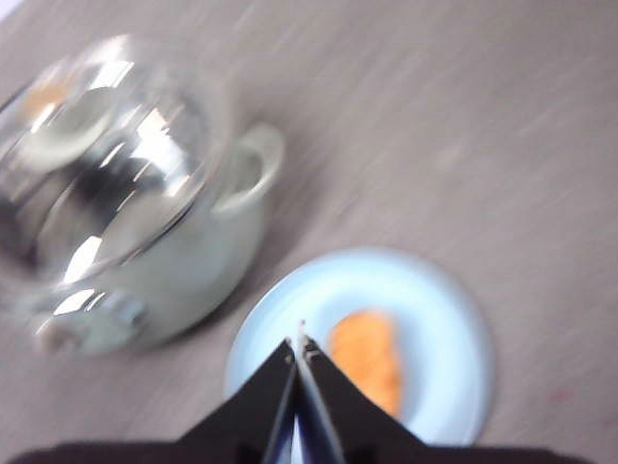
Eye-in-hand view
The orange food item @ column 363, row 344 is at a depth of 35.6 cm.
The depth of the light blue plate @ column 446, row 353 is 39.2 cm.
